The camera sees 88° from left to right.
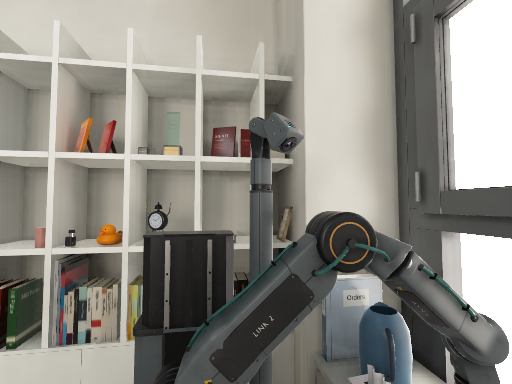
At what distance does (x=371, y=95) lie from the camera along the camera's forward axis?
1167 millimetres

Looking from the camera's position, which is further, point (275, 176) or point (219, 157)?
point (275, 176)

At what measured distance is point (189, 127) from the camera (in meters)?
1.478

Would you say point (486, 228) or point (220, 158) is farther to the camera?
point (220, 158)

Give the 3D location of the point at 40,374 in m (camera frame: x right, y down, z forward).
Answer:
(-0.845, 0.716, 1.042)

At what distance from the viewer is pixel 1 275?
1.190 m

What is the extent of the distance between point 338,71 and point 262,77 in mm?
342

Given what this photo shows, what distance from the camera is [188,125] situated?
1478 mm

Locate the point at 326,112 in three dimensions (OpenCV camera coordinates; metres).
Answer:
(0.300, -0.338, 1.128)

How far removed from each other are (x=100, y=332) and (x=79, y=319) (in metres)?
0.099

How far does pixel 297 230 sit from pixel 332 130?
18.13 inches

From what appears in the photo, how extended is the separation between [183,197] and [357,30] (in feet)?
3.807

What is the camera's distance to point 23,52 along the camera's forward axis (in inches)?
51.91

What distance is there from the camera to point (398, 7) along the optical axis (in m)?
1.171

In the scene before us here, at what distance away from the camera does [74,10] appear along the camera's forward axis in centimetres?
140.8

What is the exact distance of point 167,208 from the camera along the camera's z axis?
4.717 ft

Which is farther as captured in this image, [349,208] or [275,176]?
[275,176]

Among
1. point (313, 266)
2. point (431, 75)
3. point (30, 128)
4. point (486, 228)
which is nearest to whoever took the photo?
point (313, 266)

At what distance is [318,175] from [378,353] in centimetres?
65.3

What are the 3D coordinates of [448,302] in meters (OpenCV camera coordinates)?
(0.331, 0.190, 0.456)

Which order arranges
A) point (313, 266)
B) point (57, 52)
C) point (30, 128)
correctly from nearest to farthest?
point (313, 266), point (57, 52), point (30, 128)

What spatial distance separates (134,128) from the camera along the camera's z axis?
119.4 centimetres

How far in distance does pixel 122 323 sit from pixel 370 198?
1.167m
